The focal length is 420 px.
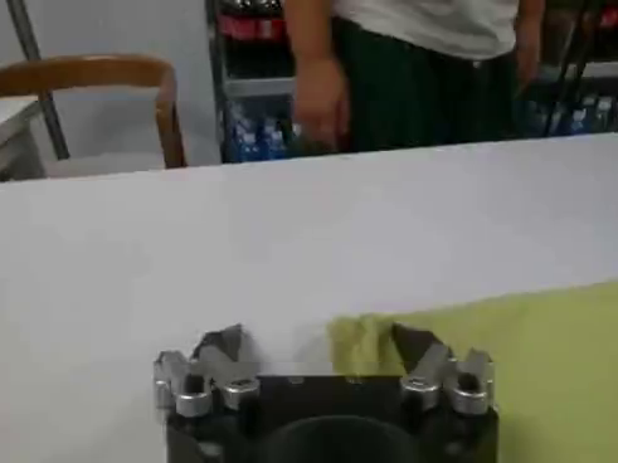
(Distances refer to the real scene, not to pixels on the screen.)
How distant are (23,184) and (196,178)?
168mm

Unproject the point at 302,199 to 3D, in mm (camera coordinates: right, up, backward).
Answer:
(-6, 28, -366)

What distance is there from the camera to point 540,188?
388mm

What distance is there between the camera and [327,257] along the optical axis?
0.291 meters

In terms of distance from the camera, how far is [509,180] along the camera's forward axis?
0.401 meters

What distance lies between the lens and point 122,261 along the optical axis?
0.938 ft

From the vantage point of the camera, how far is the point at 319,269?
0.917ft

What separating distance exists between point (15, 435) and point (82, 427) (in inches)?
1.09

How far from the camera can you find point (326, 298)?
0.254 m

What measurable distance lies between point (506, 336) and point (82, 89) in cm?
172.0

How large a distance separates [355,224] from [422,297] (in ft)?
0.308

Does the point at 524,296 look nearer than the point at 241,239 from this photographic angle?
Yes

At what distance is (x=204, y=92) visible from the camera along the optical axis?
159.4cm

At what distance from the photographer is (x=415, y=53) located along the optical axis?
2.236 ft

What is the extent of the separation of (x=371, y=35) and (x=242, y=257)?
52.9cm

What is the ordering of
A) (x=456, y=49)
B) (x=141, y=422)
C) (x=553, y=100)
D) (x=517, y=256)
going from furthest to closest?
1. (x=553, y=100)
2. (x=456, y=49)
3. (x=517, y=256)
4. (x=141, y=422)

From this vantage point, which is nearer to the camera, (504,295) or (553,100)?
(504,295)

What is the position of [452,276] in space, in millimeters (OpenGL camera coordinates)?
(93, -29, -274)

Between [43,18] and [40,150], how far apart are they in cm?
47.4

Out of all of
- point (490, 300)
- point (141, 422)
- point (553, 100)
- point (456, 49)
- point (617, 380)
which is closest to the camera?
point (141, 422)

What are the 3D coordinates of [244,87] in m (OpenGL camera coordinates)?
(-0.167, 0.372, -1.071)

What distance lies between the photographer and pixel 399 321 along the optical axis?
235mm

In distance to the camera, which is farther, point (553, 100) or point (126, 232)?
point (553, 100)
